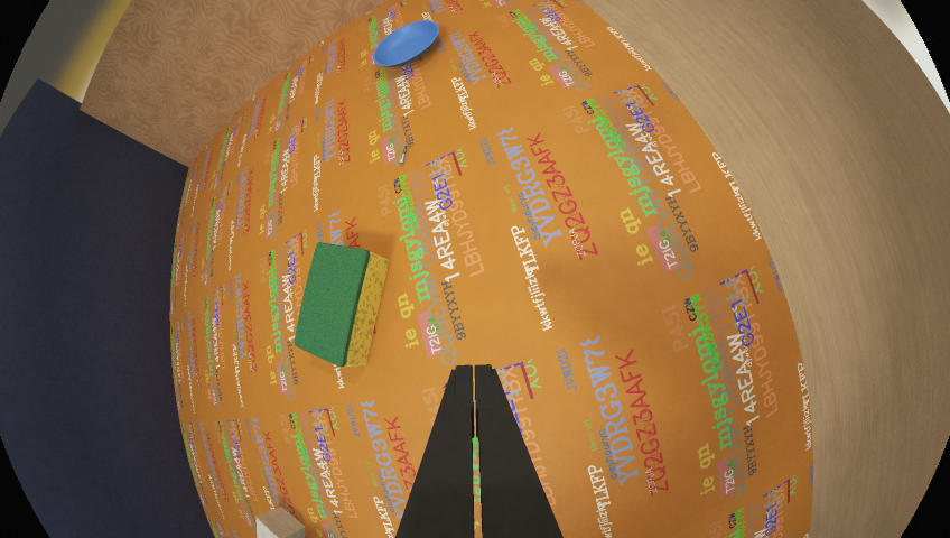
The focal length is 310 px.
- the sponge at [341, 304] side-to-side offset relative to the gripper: left by 10.1 cm
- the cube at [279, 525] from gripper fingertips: 33.2 cm
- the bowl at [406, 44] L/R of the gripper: left
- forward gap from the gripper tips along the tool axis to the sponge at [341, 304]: 10.7 cm
